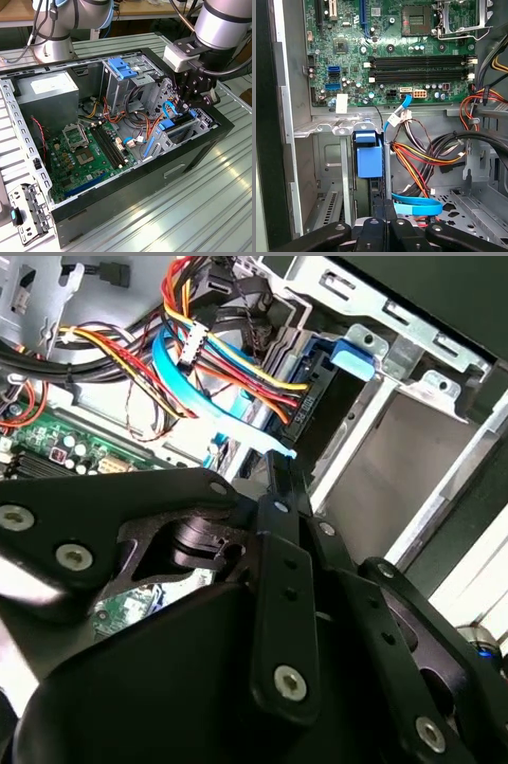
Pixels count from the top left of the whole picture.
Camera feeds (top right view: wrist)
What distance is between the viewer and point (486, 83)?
33.1cm

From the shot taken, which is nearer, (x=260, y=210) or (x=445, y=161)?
(x=260, y=210)

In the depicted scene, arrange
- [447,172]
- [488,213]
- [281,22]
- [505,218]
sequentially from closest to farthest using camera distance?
[281,22] → [505,218] → [488,213] → [447,172]

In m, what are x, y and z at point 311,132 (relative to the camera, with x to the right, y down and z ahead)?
(-0.059, 0.005, 0.169)

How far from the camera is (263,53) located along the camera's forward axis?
14.3cm

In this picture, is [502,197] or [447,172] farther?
[447,172]

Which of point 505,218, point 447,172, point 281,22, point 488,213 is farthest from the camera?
point 447,172

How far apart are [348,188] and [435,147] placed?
0.152 metres

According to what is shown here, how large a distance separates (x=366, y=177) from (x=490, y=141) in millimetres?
165

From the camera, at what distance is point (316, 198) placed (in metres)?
0.304

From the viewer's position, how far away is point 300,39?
271 millimetres

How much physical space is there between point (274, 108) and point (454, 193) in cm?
29.2

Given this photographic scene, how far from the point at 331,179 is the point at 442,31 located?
280 mm

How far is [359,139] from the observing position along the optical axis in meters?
0.168

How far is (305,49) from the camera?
11.34 inches

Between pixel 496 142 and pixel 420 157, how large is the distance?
0.294ft

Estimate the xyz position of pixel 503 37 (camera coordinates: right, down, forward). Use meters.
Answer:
(0.175, -0.129, 0.311)

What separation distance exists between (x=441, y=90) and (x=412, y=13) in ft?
0.386

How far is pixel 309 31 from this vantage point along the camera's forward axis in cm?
28.3

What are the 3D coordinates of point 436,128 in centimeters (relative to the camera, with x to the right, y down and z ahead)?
(8.5, 0.4, 33.4)

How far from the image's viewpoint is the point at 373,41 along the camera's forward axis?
297mm

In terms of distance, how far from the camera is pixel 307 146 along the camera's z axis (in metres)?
0.288

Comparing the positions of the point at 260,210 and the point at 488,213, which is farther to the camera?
the point at 488,213
